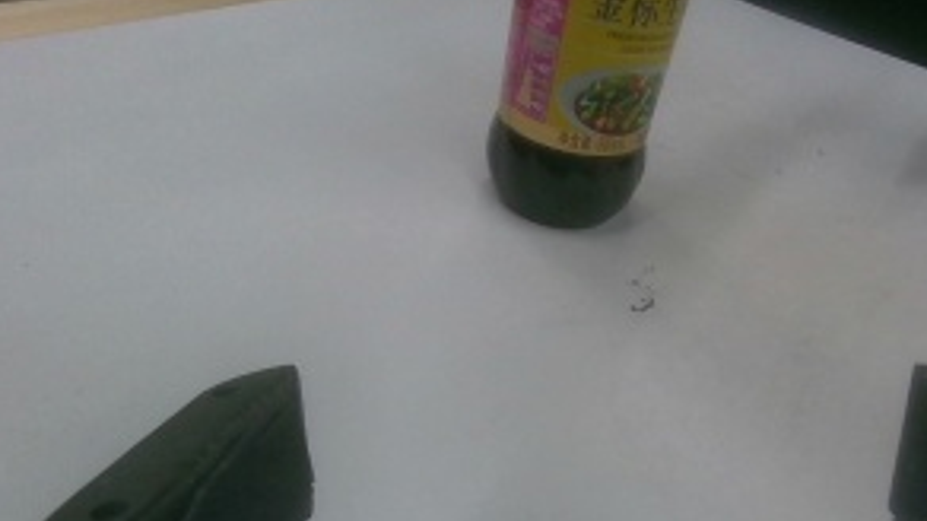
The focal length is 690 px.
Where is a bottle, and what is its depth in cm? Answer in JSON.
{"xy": [595, 23], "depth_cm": 22.5}
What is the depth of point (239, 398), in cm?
8.3
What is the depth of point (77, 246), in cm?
22.7
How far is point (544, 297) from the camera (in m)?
0.250
